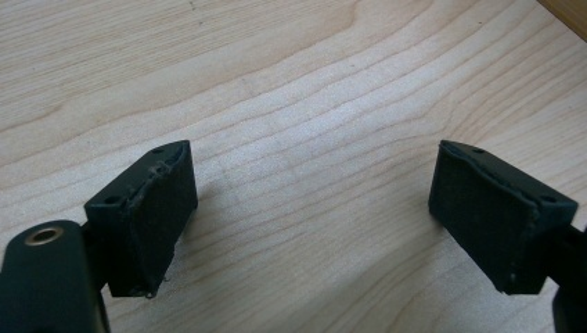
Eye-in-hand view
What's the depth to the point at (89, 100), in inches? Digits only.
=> 4.6
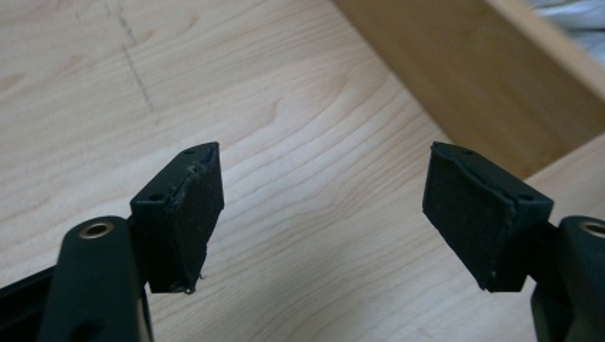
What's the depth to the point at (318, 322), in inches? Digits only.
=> 5.5
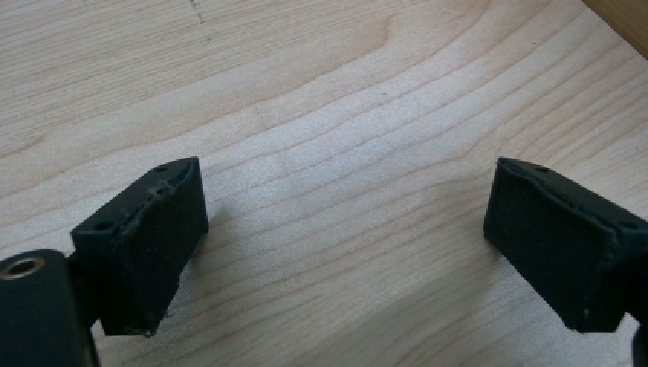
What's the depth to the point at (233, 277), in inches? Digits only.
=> 3.7
